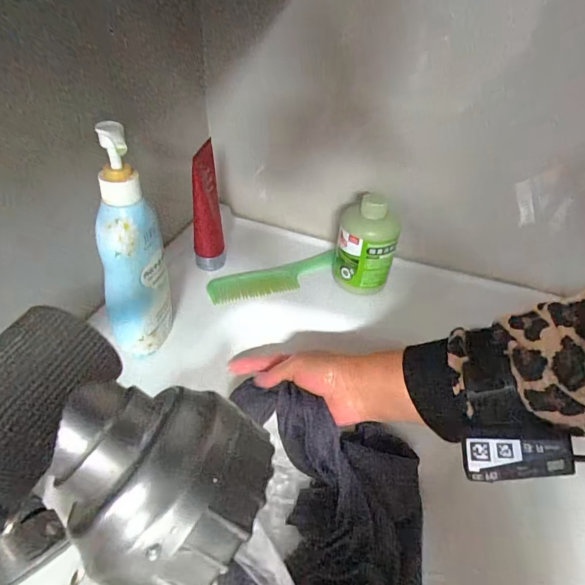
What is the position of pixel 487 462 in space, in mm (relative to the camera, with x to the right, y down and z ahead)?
(136, 119, 293)

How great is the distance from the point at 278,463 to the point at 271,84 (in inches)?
17.13

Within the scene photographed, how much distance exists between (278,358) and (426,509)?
217 millimetres

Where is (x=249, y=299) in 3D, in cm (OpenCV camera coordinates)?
(-5.3, 0.9, 50.7)

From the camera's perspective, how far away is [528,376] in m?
0.296

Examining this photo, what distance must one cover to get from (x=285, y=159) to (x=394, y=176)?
149 mm

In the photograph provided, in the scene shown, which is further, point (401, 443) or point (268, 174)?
point (268, 174)

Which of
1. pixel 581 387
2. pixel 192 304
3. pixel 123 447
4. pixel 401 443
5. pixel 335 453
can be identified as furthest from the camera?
pixel 192 304

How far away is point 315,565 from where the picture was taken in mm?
387

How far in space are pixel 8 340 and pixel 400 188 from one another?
534 mm

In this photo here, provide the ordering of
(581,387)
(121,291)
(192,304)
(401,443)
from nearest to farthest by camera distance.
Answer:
(581,387), (121,291), (401,443), (192,304)

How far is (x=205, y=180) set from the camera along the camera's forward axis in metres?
0.476

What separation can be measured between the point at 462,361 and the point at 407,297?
205 mm

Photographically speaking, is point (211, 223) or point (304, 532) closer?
point (304, 532)

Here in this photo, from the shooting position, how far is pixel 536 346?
0.299 metres

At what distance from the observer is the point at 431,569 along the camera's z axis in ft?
1.278

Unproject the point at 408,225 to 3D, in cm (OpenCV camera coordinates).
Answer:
(16.2, -9.4, 58.1)

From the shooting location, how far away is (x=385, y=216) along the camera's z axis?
46.6cm

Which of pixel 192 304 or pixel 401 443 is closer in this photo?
pixel 401 443

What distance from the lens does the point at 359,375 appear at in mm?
390

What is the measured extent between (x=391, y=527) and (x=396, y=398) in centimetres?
13.6

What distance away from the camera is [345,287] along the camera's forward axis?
1.730ft

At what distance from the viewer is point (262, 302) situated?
1.681 feet
